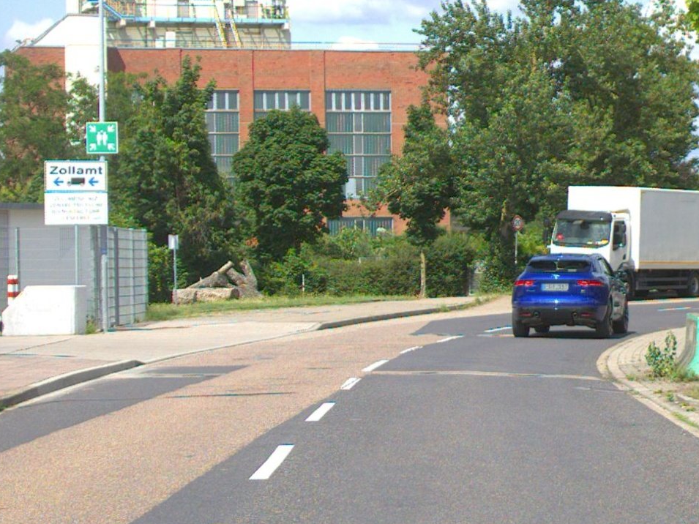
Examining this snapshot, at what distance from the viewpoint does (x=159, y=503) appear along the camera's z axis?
15014 millimetres

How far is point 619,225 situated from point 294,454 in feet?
196

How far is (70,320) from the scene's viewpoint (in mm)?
48725

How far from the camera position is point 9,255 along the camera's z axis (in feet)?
174

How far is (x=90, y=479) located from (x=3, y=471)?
105 cm

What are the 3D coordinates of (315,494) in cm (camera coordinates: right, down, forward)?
(-21, 142, 1545)

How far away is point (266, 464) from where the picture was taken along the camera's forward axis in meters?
17.6

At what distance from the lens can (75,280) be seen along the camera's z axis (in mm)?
54713

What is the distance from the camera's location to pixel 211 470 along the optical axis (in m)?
17.3

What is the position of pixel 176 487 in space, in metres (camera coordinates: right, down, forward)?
(-1.11, 1.43, 16.09)

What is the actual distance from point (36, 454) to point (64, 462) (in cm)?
86

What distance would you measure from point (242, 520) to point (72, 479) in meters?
3.16

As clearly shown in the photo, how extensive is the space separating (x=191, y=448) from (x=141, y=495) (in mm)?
3946

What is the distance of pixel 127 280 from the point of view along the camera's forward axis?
49.7 metres

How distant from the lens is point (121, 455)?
18876mm

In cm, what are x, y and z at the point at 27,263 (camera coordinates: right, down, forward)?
(-680, 5, 5339)

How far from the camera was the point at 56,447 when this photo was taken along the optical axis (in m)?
19.7

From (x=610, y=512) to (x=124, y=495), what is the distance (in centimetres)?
310
